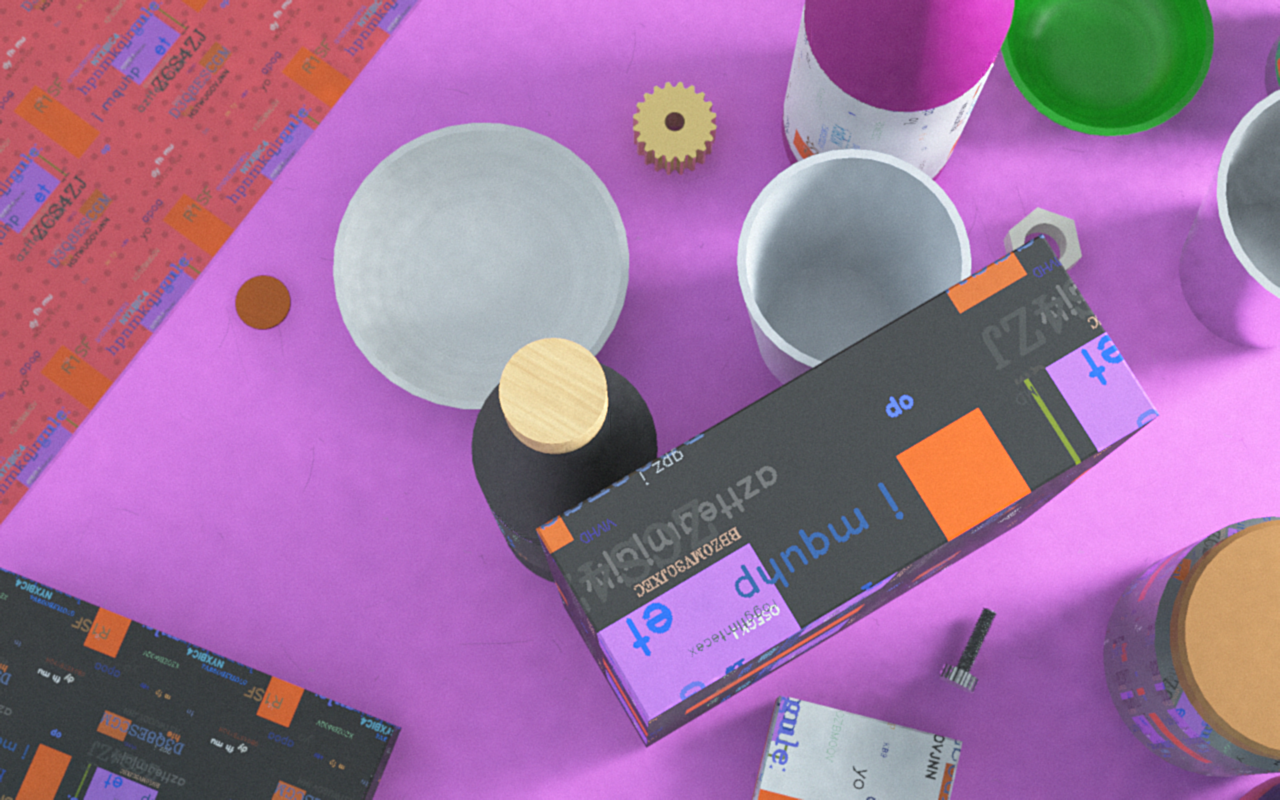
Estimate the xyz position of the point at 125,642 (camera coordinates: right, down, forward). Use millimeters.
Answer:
(-190, 89, 795)

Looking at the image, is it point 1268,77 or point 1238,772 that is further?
point 1268,77

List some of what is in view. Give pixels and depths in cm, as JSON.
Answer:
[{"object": "box", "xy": [842, 489], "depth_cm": 60.1}, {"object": "gear", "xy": [677, 114], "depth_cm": 84.3}]

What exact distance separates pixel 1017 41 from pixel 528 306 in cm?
22.0

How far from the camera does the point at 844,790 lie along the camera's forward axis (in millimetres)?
780

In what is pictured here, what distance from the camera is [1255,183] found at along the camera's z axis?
827 mm

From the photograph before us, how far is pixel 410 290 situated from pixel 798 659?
8.15 inches

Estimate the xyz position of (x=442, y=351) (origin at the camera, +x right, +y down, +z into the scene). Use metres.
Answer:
(-0.076, -0.019, 0.834)

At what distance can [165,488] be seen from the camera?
32.66 inches

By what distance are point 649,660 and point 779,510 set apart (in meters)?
0.055

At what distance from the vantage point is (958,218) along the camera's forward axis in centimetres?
74.1

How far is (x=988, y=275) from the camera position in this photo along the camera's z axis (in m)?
0.613

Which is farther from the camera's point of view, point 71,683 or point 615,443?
point 71,683

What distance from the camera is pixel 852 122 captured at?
2.478 ft

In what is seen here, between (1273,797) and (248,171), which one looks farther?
(248,171)

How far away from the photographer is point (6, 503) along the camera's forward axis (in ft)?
5.754

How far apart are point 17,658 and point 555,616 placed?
199mm

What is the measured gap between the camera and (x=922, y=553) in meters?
0.598
